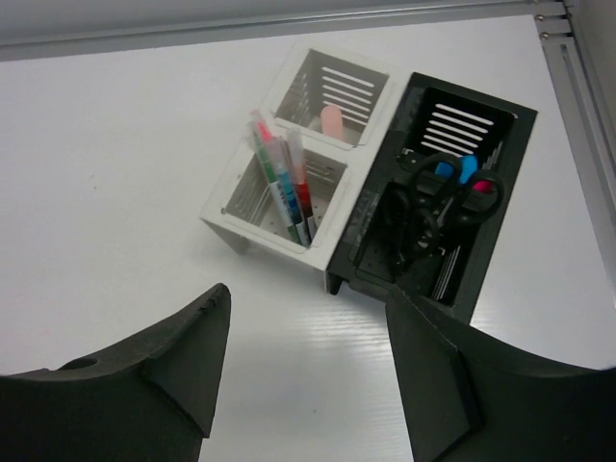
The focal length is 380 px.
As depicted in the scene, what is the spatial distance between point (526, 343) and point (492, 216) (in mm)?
173

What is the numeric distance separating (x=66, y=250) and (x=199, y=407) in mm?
404

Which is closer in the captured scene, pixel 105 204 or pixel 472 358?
pixel 472 358

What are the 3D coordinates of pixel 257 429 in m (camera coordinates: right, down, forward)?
(-0.053, 0.189, 0.362)

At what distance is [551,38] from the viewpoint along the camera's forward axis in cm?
49.4

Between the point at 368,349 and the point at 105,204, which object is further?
the point at 105,204

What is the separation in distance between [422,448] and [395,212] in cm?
22.2

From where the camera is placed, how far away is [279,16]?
0.525 meters

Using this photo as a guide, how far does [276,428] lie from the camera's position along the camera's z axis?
362 mm

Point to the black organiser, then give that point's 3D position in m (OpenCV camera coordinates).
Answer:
[361, 241], at (0.036, 0.006, 0.280)

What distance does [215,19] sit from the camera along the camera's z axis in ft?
1.759

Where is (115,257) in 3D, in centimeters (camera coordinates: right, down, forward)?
(-22.1, 2.7, 42.0)

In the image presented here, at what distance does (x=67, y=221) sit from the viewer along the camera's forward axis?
17.14 inches

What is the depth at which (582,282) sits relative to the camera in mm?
387

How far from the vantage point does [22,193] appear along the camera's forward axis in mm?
449

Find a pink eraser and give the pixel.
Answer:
(331, 120)

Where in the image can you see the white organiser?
(252, 217)

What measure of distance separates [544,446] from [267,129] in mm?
281

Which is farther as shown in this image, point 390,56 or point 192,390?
point 390,56

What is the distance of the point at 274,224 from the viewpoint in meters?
0.395
